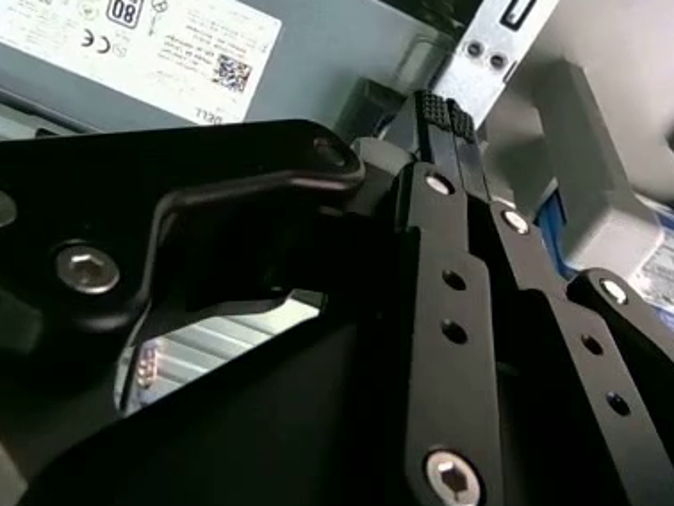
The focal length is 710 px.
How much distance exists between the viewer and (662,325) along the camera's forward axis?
0.111 m

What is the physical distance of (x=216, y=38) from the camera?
202 mm

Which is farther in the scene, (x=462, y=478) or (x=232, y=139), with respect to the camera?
(x=232, y=139)

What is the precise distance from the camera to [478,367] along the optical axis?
3.16 inches

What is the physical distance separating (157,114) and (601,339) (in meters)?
0.162

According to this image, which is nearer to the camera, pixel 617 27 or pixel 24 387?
pixel 24 387

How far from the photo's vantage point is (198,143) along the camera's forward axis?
3.98 inches

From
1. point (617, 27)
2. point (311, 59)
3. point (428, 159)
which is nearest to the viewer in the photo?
point (428, 159)

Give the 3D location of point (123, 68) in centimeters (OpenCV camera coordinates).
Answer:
(-6.3, -5.5, 21.1)

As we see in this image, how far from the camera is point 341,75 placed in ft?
0.670

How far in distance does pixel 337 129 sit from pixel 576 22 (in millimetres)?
188

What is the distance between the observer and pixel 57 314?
0.069m

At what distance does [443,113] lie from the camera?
162 mm

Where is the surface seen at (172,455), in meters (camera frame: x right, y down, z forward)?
(-0.015, 0.018, 0.066)

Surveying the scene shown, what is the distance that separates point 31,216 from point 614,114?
346 millimetres

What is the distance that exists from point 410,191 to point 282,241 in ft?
0.074

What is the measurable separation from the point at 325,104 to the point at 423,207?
107mm

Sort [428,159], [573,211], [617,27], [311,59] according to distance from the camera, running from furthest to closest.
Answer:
[617,27], [573,211], [311,59], [428,159]

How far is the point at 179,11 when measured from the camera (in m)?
0.198

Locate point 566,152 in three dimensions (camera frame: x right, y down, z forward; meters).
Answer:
(0.102, -0.045, 0.303)

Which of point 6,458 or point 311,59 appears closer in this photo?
point 6,458

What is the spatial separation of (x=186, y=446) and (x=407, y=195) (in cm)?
6.0

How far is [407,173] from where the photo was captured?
122mm
